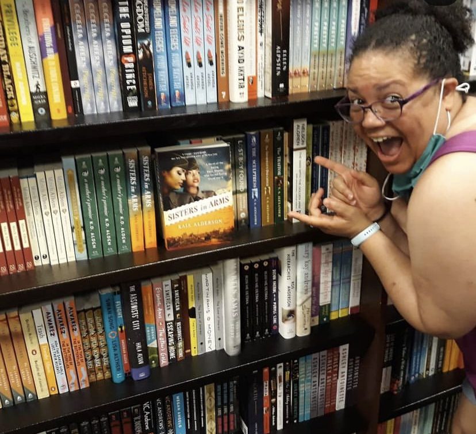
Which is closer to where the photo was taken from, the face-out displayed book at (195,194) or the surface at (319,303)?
The nearer one is the face-out displayed book at (195,194).
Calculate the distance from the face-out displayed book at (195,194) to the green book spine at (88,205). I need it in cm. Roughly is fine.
It comes to 20 cm.
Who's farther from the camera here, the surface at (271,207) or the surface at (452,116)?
the surface at (271,207)
